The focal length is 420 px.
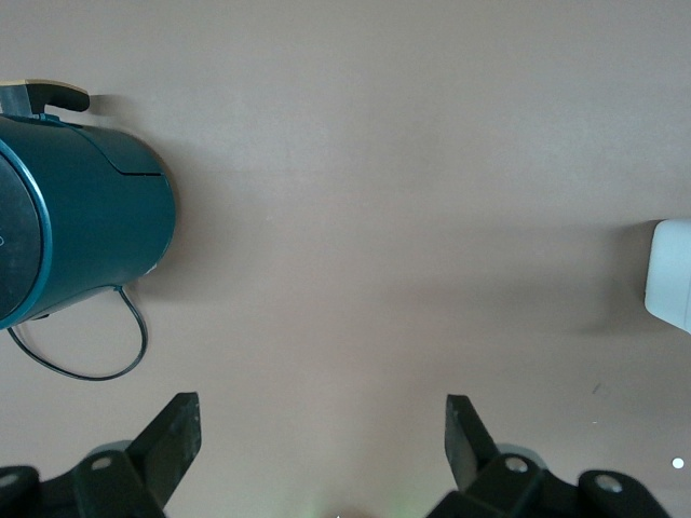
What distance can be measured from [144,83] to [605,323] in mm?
765

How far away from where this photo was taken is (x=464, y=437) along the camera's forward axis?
0.403ft

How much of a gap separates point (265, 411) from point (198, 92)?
1.645 feet

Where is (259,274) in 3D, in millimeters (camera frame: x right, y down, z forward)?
(-136, 17, 639)

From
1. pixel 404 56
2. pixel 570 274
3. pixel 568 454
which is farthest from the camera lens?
pixel 568 454

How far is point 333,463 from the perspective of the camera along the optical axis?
0.70 meters

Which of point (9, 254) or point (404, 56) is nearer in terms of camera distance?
point (9, 254)

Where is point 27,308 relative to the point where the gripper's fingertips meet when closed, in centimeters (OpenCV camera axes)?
(-29.4, -2.0, 22.9)

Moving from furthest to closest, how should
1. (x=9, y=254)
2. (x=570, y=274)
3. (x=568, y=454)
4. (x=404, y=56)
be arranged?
(x=568, y=454) > (x=570, y=274) > (x=404, y=56) > (x=9, y=254)

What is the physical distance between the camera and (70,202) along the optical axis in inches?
16.20

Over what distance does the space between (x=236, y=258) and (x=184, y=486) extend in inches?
16.46

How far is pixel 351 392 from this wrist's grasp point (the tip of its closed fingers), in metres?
0.53

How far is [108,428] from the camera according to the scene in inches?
27.70

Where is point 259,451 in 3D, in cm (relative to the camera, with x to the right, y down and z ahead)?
(-15.0, 31.5, 69.8)

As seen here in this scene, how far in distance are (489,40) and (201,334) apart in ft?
1.97

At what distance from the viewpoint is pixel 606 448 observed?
0.67 m

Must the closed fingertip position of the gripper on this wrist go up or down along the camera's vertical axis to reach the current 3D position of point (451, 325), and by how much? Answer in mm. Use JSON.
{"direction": "down", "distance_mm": 32}

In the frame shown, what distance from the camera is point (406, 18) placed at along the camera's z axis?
22.08 inches

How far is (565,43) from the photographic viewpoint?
1.830ft

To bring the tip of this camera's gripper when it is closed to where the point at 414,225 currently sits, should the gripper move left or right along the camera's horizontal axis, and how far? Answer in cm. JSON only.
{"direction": "right", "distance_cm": 10.6}

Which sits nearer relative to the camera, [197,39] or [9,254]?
[9,254]

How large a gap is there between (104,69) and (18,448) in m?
0.65

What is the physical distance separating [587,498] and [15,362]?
85.6 cm

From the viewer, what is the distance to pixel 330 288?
638 millimetres

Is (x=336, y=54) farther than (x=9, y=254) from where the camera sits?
Yes

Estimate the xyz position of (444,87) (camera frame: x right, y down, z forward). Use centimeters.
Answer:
(13.2, -24.3, 57.5)

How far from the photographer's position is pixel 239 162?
1.996ft
